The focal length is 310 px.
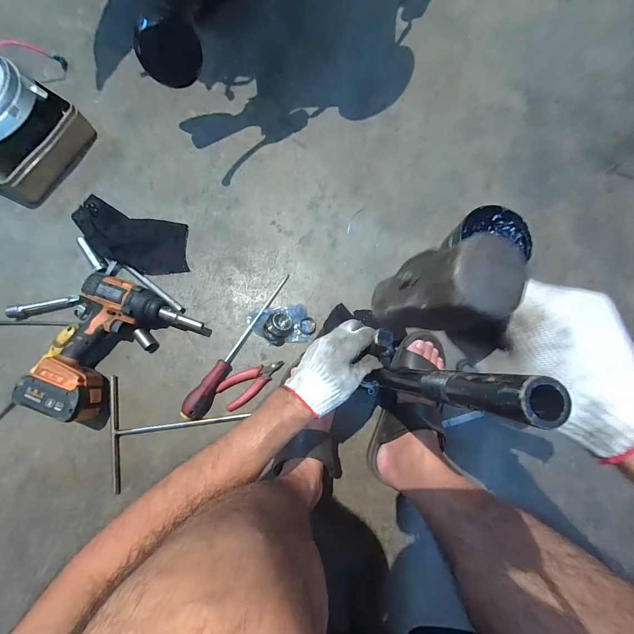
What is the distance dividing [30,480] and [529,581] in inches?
28.75

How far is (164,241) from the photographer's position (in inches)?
24.26

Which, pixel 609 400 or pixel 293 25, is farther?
pixel 293 25

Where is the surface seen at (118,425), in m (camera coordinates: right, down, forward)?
(-0.349, 0.190, 0.553)

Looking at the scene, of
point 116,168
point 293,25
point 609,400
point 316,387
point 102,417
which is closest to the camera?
point 609,400

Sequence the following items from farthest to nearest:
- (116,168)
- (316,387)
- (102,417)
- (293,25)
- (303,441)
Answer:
(293,25)
(116,168)
(102,417)
(303,441)
(316,387)

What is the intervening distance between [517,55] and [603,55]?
0.685 feet

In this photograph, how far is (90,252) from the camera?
0.597 m

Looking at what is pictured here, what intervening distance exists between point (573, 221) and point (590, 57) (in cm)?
42.2

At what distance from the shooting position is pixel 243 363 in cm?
58.1

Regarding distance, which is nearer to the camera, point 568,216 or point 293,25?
point 568,216

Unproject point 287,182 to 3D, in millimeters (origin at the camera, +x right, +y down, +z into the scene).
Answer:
(-61, -278, 647)

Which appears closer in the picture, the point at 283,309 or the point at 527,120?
the point at 283,309

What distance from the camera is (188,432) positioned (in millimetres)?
559

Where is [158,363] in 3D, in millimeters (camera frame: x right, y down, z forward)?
(-291, 86, 577)

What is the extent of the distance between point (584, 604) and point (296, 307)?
1.612 feet

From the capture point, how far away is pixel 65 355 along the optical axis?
53.5cm

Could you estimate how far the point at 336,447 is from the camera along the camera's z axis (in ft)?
1.826

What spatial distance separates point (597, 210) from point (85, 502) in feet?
3.724

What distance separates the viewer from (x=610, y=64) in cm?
73.3

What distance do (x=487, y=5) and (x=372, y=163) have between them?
1.638ft

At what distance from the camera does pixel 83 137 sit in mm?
652

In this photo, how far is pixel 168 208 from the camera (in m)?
0.635
